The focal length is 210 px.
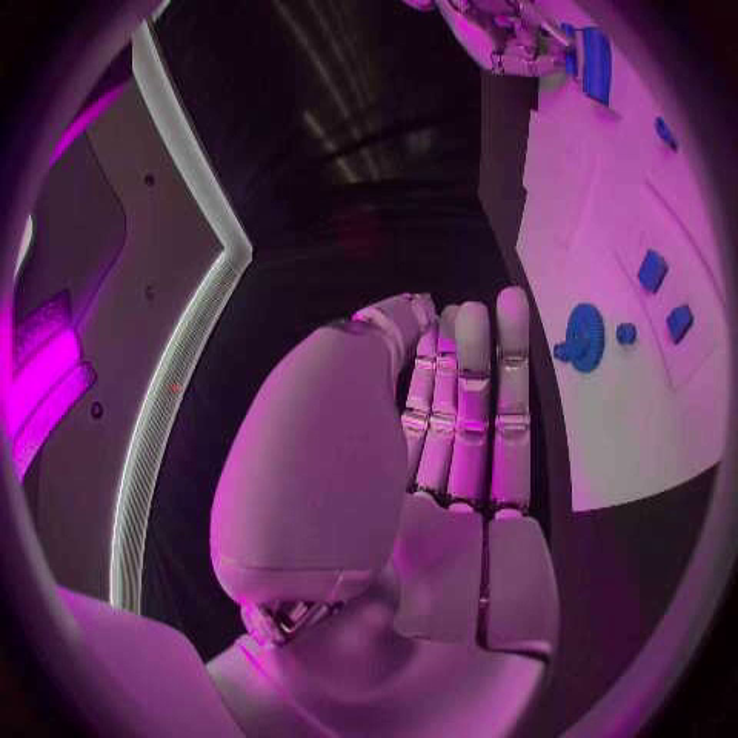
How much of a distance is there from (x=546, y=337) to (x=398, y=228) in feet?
3.421

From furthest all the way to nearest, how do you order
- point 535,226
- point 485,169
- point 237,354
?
point 237,354, point 485,169, point 535,226

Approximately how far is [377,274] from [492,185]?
66.1 cm

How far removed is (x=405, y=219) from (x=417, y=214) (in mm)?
81

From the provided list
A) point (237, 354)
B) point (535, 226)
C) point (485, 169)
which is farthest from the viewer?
point (237, 354)

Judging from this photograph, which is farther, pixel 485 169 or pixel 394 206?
pixel 394 206

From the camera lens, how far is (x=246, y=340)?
3.788 ft

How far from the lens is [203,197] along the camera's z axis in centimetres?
119.9

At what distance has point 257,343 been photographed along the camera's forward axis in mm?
1106

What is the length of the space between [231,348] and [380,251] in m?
1.036

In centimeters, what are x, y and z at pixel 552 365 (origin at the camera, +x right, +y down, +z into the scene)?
(27.1, -0.5, 24.6)

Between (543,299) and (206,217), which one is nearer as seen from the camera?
(543,299)

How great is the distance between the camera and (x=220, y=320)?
1.374m

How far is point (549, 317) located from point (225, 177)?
7.597 feet

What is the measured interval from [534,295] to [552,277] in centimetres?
7.1

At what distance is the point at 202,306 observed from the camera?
1.266 meters

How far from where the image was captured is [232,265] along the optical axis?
148.7 centimetres

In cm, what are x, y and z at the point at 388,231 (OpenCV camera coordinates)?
(9.3, -62.3, 108.7)

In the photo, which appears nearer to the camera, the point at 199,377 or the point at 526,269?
the point at 526,269

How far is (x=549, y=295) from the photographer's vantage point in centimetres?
23.6

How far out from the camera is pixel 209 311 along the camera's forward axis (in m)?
1.317

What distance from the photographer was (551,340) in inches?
9.50

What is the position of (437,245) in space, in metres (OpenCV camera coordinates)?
(0.335, -0.508, 0.973)
